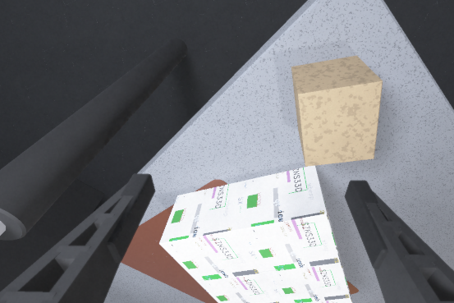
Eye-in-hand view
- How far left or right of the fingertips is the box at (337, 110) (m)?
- Right by 0.060 meters
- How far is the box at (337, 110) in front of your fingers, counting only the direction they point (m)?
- 0.093 meters
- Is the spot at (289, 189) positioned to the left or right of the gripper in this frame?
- Right
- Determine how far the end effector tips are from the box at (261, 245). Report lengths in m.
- 0.199 meters
